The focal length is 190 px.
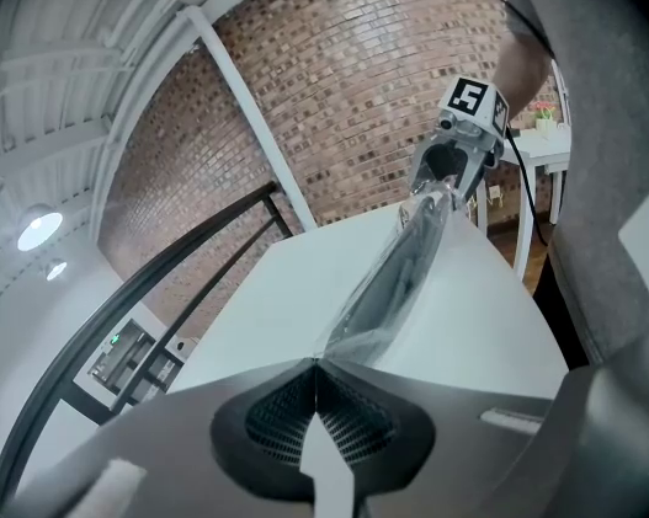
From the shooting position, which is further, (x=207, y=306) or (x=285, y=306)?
(x=207, y=306)

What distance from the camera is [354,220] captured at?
55.9cm

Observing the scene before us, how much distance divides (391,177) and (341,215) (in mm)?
468

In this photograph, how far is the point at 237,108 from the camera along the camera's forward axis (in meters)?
1.093

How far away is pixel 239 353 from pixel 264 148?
1.252 m

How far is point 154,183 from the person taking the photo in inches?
62.17

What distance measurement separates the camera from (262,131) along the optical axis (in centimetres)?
104.6

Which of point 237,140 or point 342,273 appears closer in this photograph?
point 342,273

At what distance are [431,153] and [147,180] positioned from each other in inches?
107.12

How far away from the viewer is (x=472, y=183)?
21.3 centimetres

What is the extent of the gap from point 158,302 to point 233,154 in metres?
4.284

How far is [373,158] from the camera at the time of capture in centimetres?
117.6

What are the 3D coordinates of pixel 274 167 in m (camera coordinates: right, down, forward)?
(-0.339, -0.630, 1.179)

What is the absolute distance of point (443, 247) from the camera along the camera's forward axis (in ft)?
0.971

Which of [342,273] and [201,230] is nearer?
[342,273]

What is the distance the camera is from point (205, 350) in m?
0.338

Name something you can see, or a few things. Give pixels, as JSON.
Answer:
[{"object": "film", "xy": [394, 278]}]

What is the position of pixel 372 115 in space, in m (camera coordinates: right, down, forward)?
(0.318, -0.924, 1.018)
